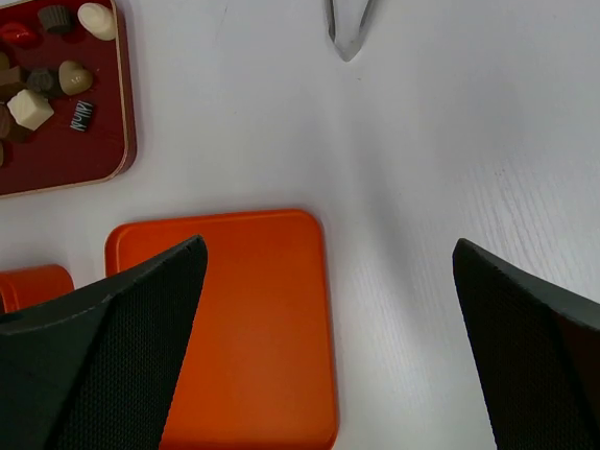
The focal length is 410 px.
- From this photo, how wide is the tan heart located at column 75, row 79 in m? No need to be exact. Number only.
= 0.03
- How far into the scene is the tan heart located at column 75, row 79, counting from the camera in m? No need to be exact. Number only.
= 0.34
